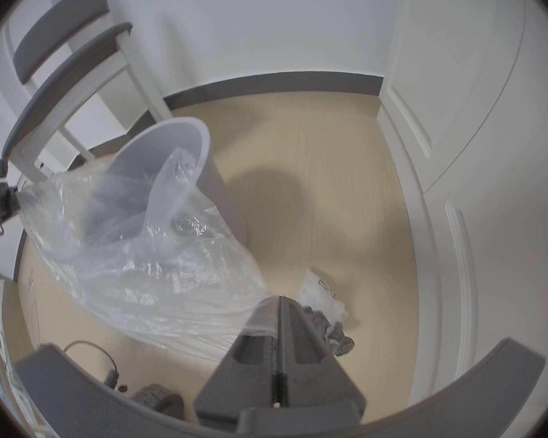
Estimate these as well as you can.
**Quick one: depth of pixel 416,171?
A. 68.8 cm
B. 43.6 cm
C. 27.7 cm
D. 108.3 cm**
C

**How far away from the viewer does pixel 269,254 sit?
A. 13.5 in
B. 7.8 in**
A

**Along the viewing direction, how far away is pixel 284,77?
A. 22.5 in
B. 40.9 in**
A

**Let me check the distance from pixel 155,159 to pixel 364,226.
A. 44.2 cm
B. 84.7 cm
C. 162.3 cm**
A

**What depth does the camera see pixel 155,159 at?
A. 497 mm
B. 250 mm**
B

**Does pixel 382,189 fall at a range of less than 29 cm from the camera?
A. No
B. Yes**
A

